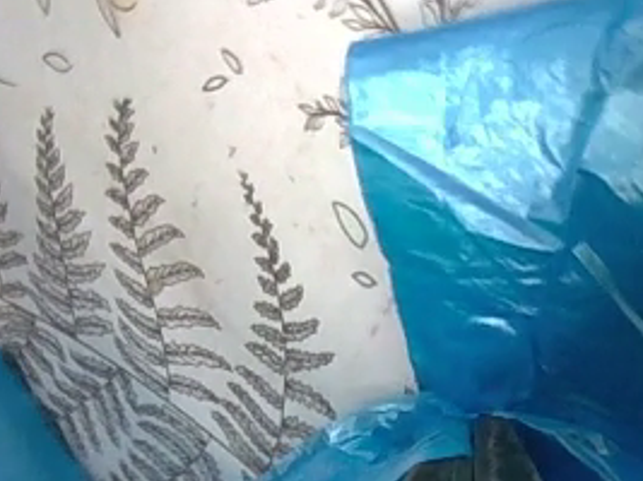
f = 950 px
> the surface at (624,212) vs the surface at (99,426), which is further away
the surface at (99,426)
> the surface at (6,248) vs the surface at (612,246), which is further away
the surface at (6,248)
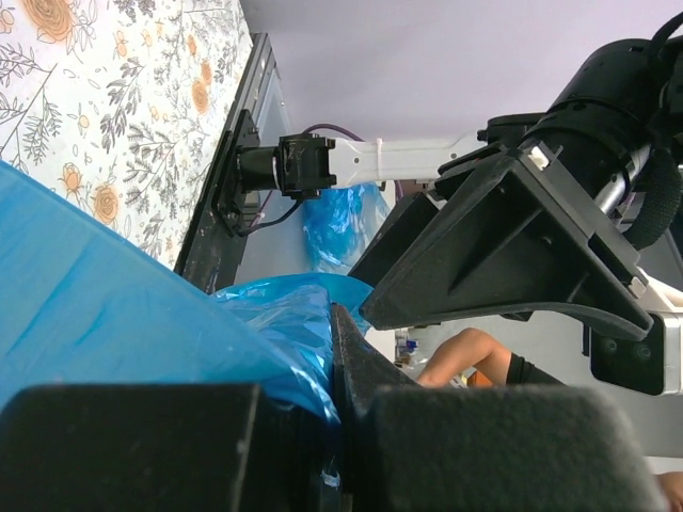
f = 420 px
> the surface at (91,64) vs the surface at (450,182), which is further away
the surface at (91,64)
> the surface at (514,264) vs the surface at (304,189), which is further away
the surface at (304,189)
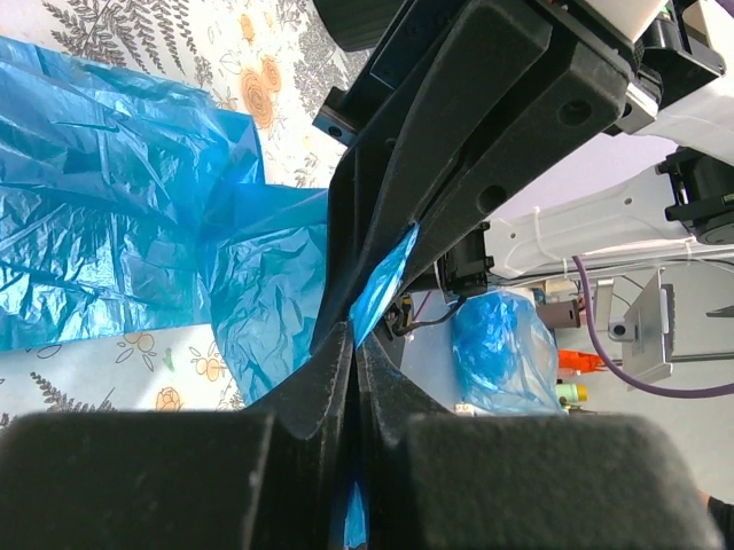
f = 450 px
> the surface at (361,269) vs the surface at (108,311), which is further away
the surface at (108,311)
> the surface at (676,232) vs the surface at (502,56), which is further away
the surface at (676,232)
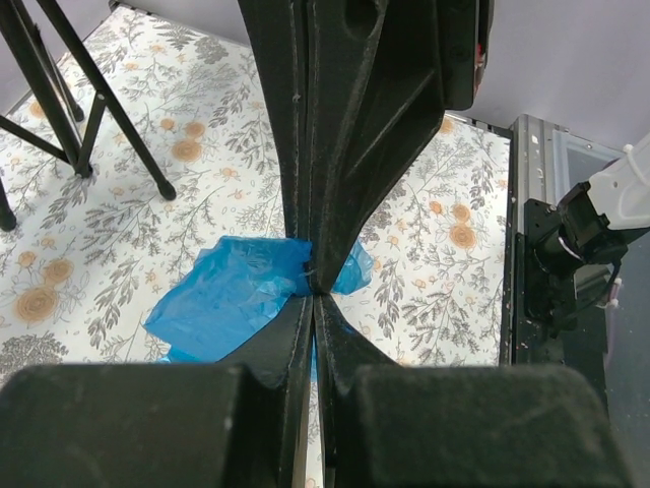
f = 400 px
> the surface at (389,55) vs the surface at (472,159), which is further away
the surface at (472,159)
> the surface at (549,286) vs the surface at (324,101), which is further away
the surface at (549,286)
